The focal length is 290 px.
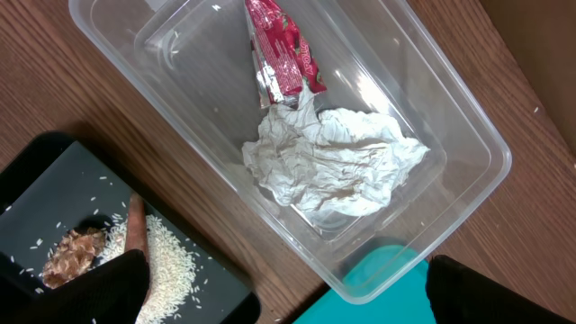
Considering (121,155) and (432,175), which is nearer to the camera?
(121,155)

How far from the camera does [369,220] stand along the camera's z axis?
13.25 inches

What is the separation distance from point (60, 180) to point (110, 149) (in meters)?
0.057

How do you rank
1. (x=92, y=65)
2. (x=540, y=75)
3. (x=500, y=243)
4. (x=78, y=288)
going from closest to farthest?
(x=78, y=288)
(x=92, y=65)
(x=540, y=75)
(x=500, y=243)

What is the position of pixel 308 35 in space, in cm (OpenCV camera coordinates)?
(1.9, -13.4, 30.7)

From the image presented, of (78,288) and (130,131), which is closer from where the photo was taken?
(78,288)

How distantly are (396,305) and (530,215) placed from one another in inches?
8.25

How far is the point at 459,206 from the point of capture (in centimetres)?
25.4

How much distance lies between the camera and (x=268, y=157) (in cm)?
28.6

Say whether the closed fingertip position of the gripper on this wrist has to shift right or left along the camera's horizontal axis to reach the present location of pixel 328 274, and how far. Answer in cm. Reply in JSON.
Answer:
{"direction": "right", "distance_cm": 3.2}

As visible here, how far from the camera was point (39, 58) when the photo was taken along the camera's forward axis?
0.280 metres

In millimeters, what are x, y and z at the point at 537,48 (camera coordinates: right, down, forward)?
(272, -126, 317)

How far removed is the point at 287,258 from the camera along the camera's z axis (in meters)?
0.339

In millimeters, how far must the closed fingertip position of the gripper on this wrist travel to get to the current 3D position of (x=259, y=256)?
252

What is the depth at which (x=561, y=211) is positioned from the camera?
378 mm

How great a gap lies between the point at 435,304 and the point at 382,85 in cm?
27.1

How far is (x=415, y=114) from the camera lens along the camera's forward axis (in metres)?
0.329

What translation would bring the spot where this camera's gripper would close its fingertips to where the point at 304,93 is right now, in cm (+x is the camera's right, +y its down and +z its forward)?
(1.5, -10.1, 18.4)

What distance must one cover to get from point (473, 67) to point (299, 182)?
248mm

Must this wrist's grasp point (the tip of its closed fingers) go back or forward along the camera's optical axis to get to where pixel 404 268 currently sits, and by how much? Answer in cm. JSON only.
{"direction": "forward", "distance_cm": 14.6}

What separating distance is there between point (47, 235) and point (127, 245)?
88mm

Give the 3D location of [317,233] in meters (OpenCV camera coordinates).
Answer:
(0.031, 0.080, 0.332)

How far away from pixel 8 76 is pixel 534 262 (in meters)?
0.641

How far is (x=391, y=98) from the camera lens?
325 millimetres

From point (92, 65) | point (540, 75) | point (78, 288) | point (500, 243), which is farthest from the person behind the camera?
point (500, 243)

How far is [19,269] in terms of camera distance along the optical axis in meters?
0.300

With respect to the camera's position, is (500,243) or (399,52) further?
(500,243)
